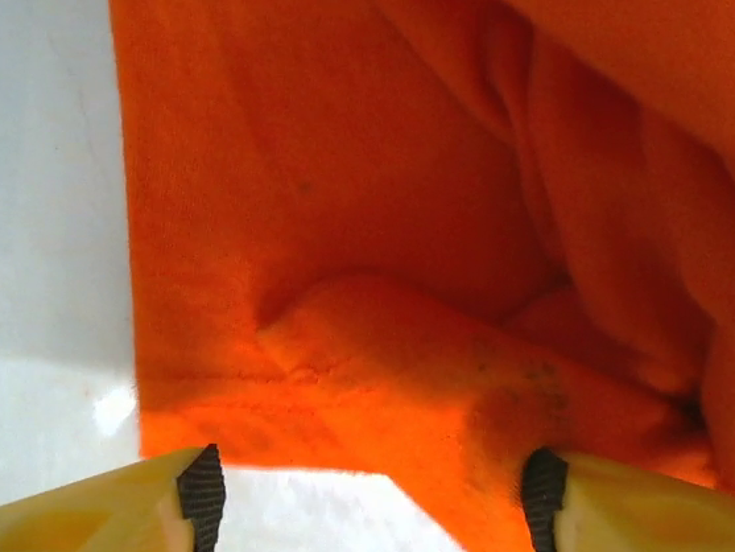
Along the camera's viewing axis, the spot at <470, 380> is 97 mm out.
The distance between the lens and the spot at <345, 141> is 93 mm.
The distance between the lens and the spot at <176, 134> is 93 mm.
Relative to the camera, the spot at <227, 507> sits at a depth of 118 mm.
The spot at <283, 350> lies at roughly 102 mm from the camera.
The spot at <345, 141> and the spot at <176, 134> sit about 30 mm from each other.
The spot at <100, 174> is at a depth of 96 mm.
